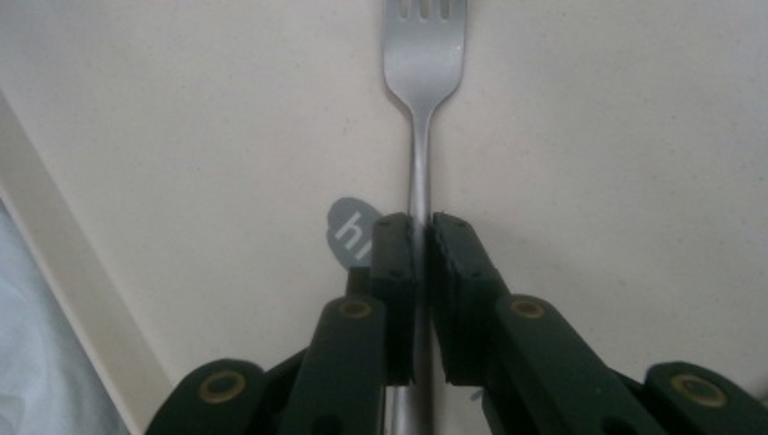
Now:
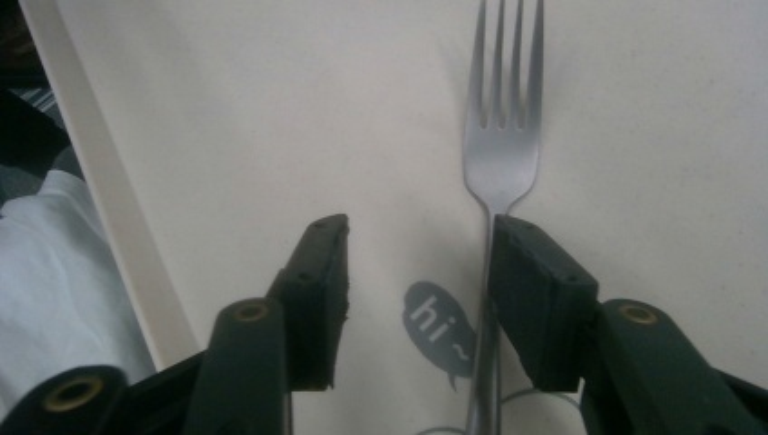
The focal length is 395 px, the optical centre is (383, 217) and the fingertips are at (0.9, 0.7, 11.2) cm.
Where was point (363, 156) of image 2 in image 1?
[275, 66]
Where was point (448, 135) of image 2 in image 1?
[364, 33]
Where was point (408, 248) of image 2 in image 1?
[329, 163]
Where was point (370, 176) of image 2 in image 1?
[285, 87]
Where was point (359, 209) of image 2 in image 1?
[276, 124]
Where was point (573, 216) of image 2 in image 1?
[502, 113]
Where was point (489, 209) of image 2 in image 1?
[413, 113]
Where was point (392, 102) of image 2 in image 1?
[302, 0]
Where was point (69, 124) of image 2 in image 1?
out of view
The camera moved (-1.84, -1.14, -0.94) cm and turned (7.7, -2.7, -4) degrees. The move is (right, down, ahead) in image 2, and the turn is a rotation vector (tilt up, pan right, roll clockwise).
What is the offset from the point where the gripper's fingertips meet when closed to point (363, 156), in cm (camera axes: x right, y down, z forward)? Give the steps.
Match in image 1: (275, 66)
Lens distortion: small
Corrected for the turn = (275, 66) rotated by (-7.7, 2.7, 4) degrees = (307, 119)
Disparity in x = 307 - 363 = -56 px
Pixels from centre = 307 - 383 = -76 px
Depth = (focal length * move right - pixels from centre * move ahead) / disparity = (395 * (-1.84) - (-76) * (-0.94)) / (-56) = (-726.8 - 71.44) / (-56) = -798.24 / (-56) = 14.3 cm
Right of the camera = (x - centre x) * depth / focal length = (363 - 383) * 14.3 / 395 = -0.7 cm
Down from the camera = (y - centre y) * depth / focal length = (156 - 217) * 14.3 / 395 = -2.2 cm
From the fingertips = (right, down, depth) - fingertips = (-0.7, -2.2, 14.3) - (0.9, 0.7, 11.2) = (-1.6, -2.9, 3.1) cm
Is that point where the fingertips would close? no
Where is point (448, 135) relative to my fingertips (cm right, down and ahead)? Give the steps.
Match in image 1: (364, 33)
Lens distortion: small
Corrected for the turn = (364, 33) rotated by (-7.7, 2.7, 4) degrees = (394, 94)
Disparity in x = 394 - 448 = -54 px
Pixels from centre = 394 - 383 = 11 px
Depth = (focal length * move right - pixels from centre * move ahead) / disparity = (395 * (-1.84) - 11 * (-0.94)) / (-54) = (-726.8 - (-10.34)) / (-54) = -716.46 / (-54) = 13.3 cm
Right of the camera = (x - centre x) * depth / focal length = (448 - 383) * 13.3 / 395 = 2.2 cm
Down from the camera = (y - centre y) * depth / focal length = (135 - 217) * 13.3 / 395 = -2.8 cm
From the fingertips = (right, down, depth) - fingertips = (2.2, -2.8, 13.3) - (0.9, 0.7, 11.2) = (1.3, -3.5, 2.1) cm
Is that point where the fingertips would close? no
